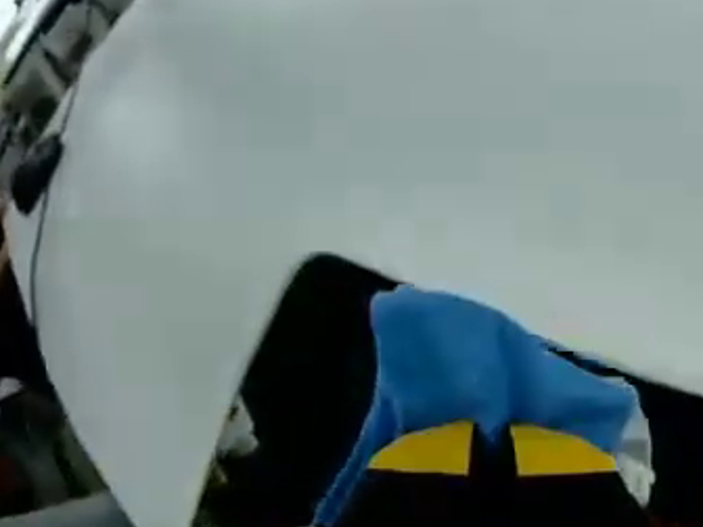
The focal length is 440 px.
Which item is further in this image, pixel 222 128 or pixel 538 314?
pixel 222 128

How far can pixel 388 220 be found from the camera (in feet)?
0.57

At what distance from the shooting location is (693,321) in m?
0.11

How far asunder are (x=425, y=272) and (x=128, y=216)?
0.22 meters

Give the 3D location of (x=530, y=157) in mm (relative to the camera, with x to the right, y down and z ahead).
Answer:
(67, -40, 155)

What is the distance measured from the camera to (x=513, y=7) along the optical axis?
18.5 centimetres

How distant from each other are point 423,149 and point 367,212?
3.5 cm

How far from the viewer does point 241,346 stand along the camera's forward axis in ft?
0.63

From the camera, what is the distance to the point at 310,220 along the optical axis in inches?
7.66

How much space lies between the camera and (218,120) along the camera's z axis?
259 mm

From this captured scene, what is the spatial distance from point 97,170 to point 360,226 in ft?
0.93

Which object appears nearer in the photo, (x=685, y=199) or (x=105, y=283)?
(x=685, y=199)

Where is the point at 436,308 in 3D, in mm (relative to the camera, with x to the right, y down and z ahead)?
(24, 13, 126)

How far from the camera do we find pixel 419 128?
0.18 meters

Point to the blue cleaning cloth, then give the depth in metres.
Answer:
[478,362], 0.114 metres

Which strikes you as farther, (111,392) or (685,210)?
(111,392)

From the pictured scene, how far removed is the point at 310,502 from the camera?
5.85 inches

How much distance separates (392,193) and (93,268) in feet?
0.77
